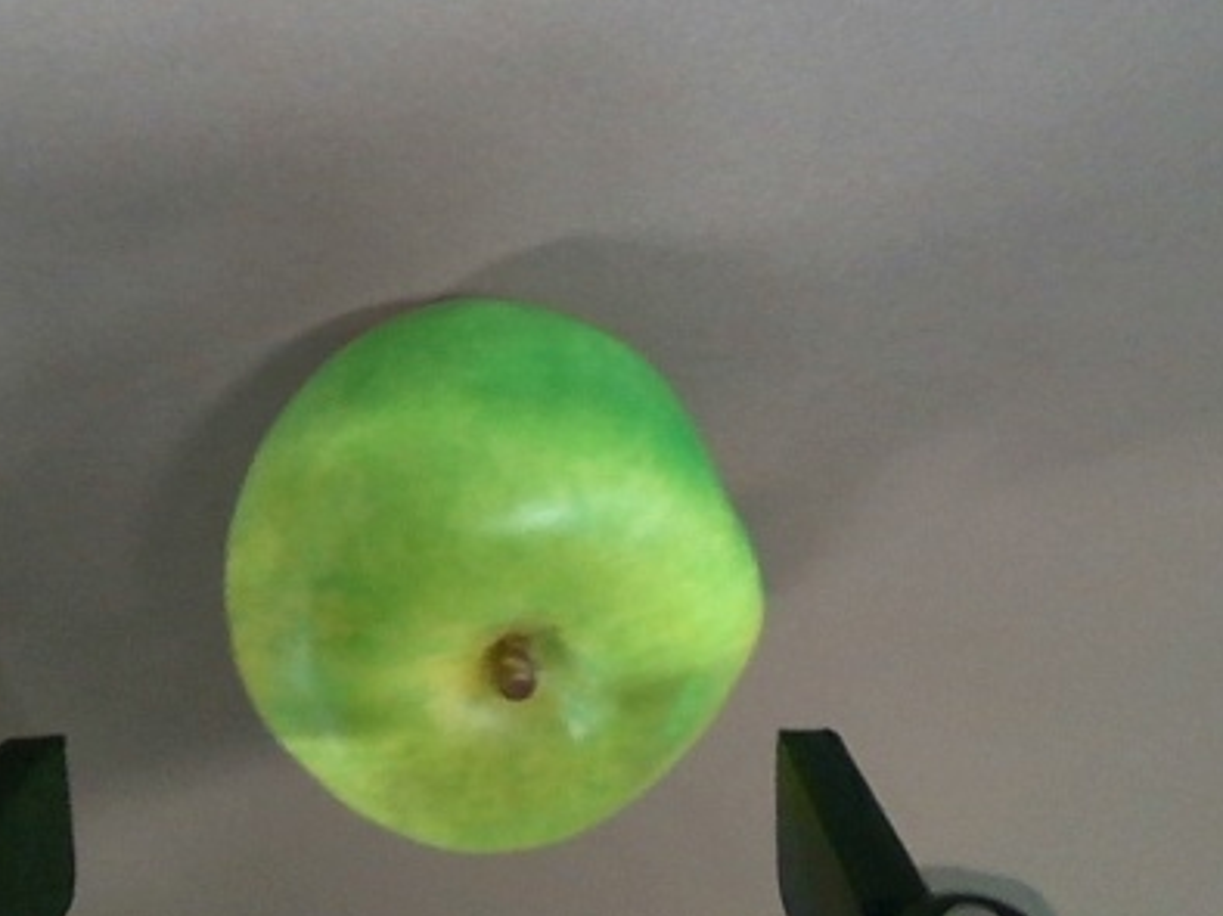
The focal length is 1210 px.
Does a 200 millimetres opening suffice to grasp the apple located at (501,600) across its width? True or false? True
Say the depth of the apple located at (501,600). Approximately 15.8 centimetres
